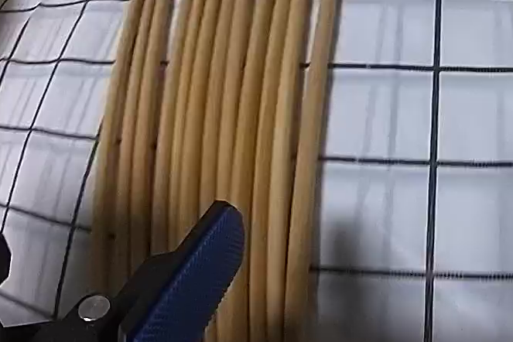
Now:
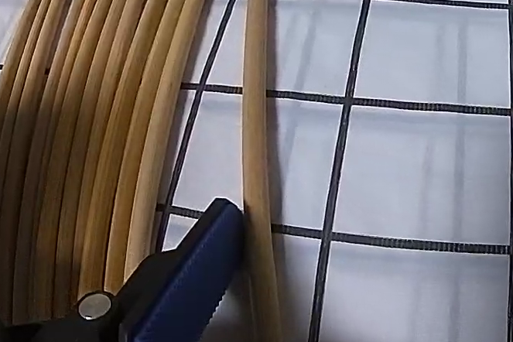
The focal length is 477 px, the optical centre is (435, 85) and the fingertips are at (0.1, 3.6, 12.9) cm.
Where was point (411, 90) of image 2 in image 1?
[481, 59]
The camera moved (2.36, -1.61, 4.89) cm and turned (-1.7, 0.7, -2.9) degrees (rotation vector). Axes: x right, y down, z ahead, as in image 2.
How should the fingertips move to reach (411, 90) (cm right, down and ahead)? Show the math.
Match in image 1: (481, 59)
Lens distortion: small
Without the rotation = (481, 59) rotated by (1.7, -0.7, 2.9) degrees = (477, 47)
Parallax in x = 477 - 411 = 66 px
Pixels from centre = 477 - 435 = 42 px
Depth = (focal length * move right - pixels from centre * move ahead) / parallax = (477 * 2.36 - 42 * 4.89) / 66 = (1125.72 - 205.38) / 66 = 920.34 / 66 = 13.9 cm
Right of the camera = (x - centre x) * depth / focal length = (411 - 435) * 13.9 / 477 = -0.7 cm
Down from the camera = (y - centre y) * depth / focal length = (90 - 85) * 13.9 / 477 = 0.1 cm
Offset = (right, down, depth) - fingertips = (-0.7, 0.1, 13.9) - (0.1, 3.6, 12.9) = (-0.8, -3.5, 1.0) cm
Would the fingertips close on that exact spot? no
